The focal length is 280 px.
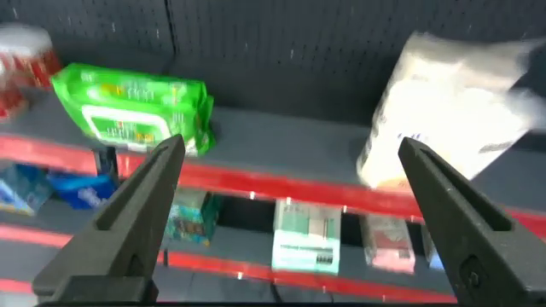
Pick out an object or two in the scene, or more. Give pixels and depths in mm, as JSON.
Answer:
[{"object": "green wipes pack", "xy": [132, 107], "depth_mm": 364}, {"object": "white tissue pack", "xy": [444, 111], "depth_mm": 306}]

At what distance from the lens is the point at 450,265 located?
0.093 meters

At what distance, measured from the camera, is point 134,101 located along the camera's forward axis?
0.366 m

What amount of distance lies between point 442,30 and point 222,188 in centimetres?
50.0

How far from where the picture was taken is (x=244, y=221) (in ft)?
2.623

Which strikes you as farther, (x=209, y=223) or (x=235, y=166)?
(x=209, y=223)

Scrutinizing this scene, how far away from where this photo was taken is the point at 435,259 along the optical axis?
765 mm

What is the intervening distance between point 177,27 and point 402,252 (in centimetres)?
77.2

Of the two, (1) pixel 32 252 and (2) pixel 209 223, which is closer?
(2) pixel 209 223

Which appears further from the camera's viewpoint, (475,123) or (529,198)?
(529,198)

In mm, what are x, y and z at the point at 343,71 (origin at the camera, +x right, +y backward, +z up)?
(150, -601, 182)

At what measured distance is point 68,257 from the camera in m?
0.072

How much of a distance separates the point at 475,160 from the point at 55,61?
664 millimetres

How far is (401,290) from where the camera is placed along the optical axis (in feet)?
2.427

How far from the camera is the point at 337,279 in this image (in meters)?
0.722

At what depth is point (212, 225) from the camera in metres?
0.735

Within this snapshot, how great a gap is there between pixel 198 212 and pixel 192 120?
11.53 inches

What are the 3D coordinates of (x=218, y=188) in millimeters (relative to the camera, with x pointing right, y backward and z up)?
(-84, -442, -50)
